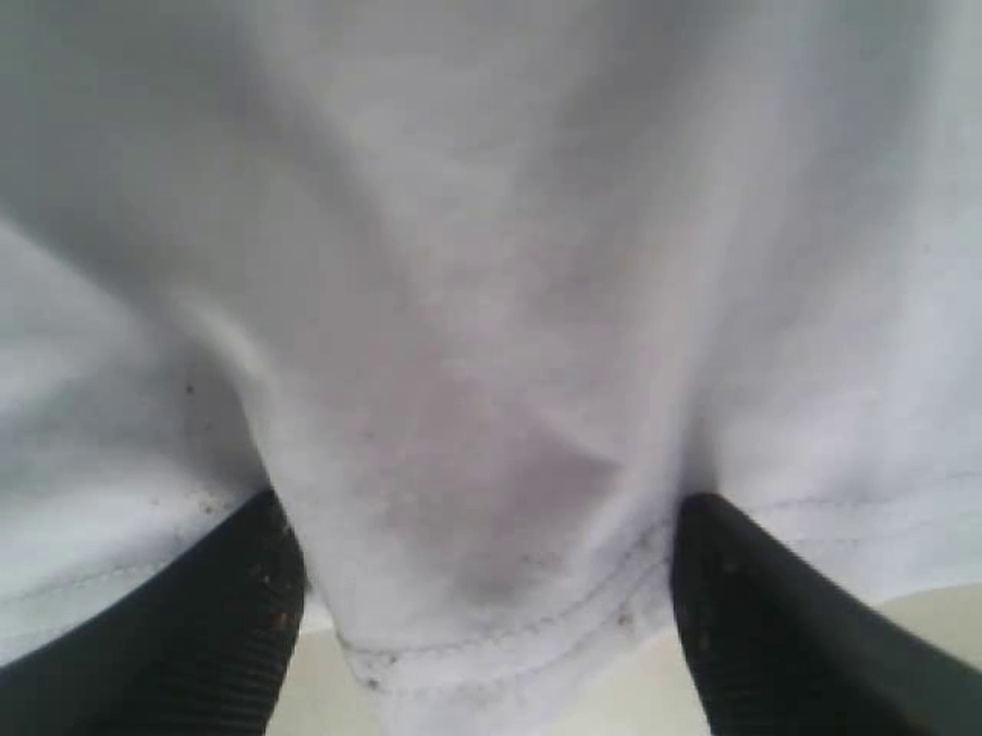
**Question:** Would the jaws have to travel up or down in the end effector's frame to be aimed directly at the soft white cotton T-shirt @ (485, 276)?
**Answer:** up

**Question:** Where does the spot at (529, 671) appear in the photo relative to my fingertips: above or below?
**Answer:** below

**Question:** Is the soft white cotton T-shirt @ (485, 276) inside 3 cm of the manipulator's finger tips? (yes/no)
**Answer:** no

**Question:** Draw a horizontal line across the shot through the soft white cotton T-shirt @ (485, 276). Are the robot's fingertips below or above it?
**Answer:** below

